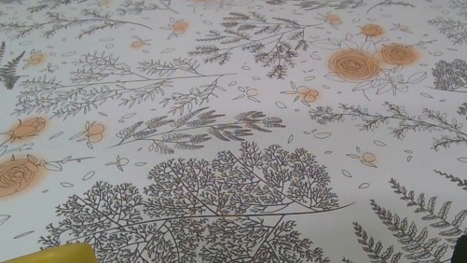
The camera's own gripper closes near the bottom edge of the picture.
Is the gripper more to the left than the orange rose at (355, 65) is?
Yes
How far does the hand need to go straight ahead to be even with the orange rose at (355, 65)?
20.9 centimetres
